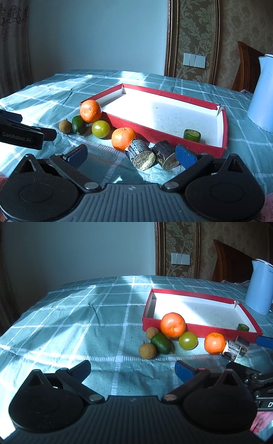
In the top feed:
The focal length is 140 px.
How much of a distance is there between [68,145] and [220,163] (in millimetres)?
235

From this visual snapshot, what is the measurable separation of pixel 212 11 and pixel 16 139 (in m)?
1.18

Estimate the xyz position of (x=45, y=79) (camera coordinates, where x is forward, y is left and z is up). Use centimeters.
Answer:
(64.2, 52.0, 18.1)

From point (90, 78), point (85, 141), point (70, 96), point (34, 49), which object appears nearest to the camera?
point (85, 141)

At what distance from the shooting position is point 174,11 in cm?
70.8

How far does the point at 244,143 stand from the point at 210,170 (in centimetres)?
25.5

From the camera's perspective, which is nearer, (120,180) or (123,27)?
(120,180)

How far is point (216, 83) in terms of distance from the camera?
973mm

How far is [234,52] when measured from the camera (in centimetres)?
84.0

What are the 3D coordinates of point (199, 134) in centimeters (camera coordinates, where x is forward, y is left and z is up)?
(21.6, -11.0, -4.0)

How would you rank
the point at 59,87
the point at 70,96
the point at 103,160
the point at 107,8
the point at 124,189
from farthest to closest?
1. the point at 107,8
2. the point at 59,87
3. the point at 70,96
4. the point at 103,160
5. the point at 124,189

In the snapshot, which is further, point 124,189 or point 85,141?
point 85,141

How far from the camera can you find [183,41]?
809 mm

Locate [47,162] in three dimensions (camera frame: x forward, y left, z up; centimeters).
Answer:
(7.2, 5.9, -3.4)

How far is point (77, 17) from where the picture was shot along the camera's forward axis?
2.649ft

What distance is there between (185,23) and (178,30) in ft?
0.26

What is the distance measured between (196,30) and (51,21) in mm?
1147

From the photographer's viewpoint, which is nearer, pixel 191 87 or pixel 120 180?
pixel 120 180

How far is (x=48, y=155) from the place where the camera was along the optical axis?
18.9 centimetres

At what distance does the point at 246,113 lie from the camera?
0.37 metres

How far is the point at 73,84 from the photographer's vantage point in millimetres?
555

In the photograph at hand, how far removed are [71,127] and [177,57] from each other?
33.12 inches

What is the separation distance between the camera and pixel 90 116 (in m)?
0.24
